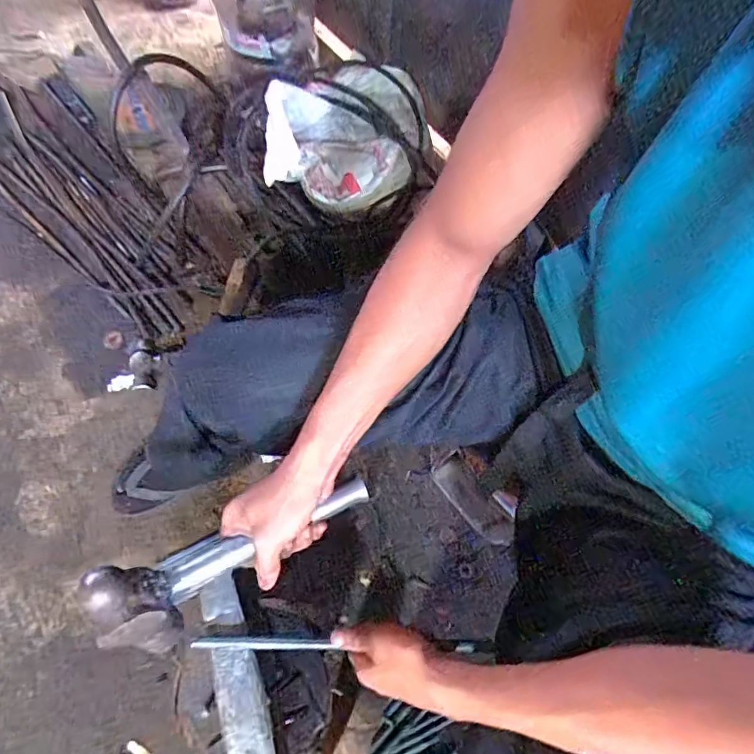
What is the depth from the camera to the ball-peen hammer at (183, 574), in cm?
42.3
